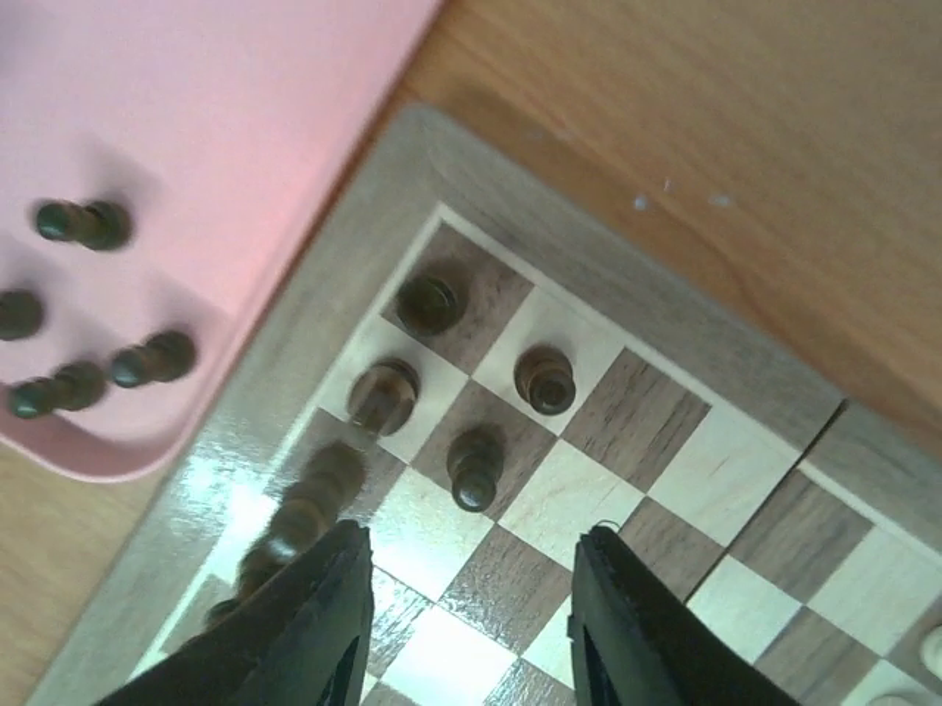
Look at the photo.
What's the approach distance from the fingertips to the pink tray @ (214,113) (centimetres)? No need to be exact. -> 11 centimetres ahead.
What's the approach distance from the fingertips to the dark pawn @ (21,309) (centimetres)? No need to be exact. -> 9 centimetres ahead.
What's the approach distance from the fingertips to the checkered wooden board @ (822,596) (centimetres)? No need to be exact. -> 5 centimetres ahead.
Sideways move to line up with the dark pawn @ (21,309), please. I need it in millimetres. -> Just about 139 millimetres to the left.
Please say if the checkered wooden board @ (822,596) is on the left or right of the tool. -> It's right for the checkered wooden board @ (822,596).
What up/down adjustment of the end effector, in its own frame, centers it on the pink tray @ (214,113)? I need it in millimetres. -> In gripper coordinates, the vertical correction needed to align with the pink tray @ (214,113) is 62 millimetres up.
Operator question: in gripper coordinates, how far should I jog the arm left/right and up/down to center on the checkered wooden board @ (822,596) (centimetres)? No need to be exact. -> The in-plane displacement from the gripper axis to the checkered wooden board @ (822,596) amounts to 10 centimetres to the right and 6 centimetres down.
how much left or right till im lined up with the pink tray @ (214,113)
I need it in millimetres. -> 80 millimetres to the left to line up with the pink tray @ (214,113).
